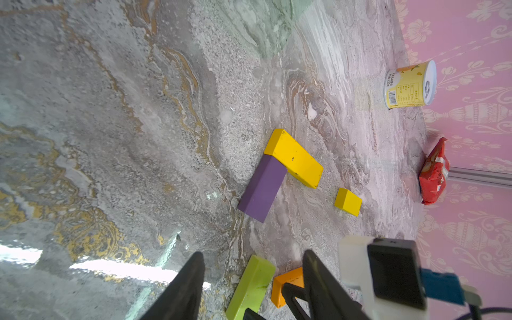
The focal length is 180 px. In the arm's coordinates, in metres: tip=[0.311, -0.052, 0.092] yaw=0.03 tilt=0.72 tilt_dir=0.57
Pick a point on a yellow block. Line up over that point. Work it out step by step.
Yellow block: pixel (294, 158)
Going straight down, the gripper lands at: (199, 209)
Error right in the picture ≈ 0.103 m
Error up in the picture ≈ 0.036 m
Picture right, in the arm's axes = (cos(yaw), sin(yaw)) = (cos(0.03), sin(0.03)) = (1.000, 0.030)
Picture up, in the arm's axes = (-sin(yaw), cos(yaw)) = (-0.030, 1.000)
Move = error right × picture right + error up × picture up = 0.103 × (1.000, 0.030) + 0.036 × (-0.030, 1.000) = (0.102, 0.039) m
Goal = tip + move = (0.311, -0.052) + (0.102, 0.039) = (0.413, -0.013) m
Length of the move = √(0.102² + 0.039²) = 0.109 m
Lined up already (within 0.02 m)? 0.109 ≥ 0.02, so no
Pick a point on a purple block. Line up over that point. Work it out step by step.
Purple block: pixel (263, 188)
Going straight down, the gripper lands at: (199, 209)
Error right in the picture ≈ 0.060 m
Error up in the picture ≈ 0.010 m
Picture right, in the arm's axes = (cos(yaw), sin(yaw)) = (cos(0.03), sin(0.03)) = (1.000, 0.030)
Picture up, in the arm's axes = (-sin(yaw), cos(yaw)) = (-0.030, 1.000)
Move = error right × picture right + error up × picture up = 0.060 × (1.000, 0.030) + 0.010 × (-0.030, 1.000) = (0.060, 0.012) m
Goal = tip + move = (0.311, -0.052) + (0.060, 0.012) = (0.371, -0.040) m
Length of the move = √(0.060² + 0.012²) = 0.061 m
Lined up already (within 0.02 m)? 0.061 ≥ 0.02, so no
